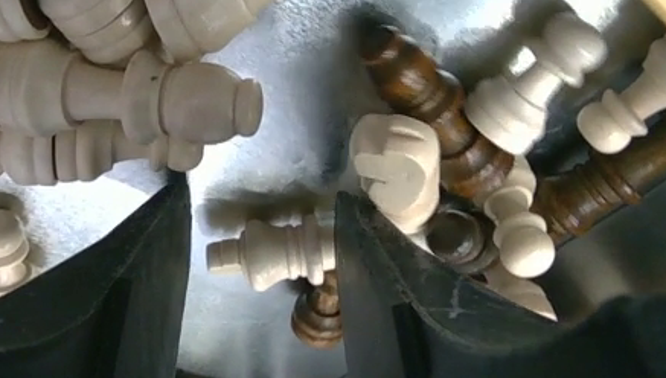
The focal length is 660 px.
Q1. Tell me the distance from the viewpoint to the point at 140,163. Use mm. Leave out the unit.
A1. 142

Q2. From where the camera stands, is the point at 567,5 or the point at 319,360 closer?
A2. point at 567,5

Q3. how much further is the point at 235,342 than the point at 200,116 from the cam
Use mm. Leave out the unit.
A3. 107

Q4. Would you say the point at 336,38 lies more than 63 millimetres from where the camera is? Return a boolean.
A4. true

Q5. What's the distance from my viewpoint to the point at 253,171, in mm? Leave out the unit.
A5. 151

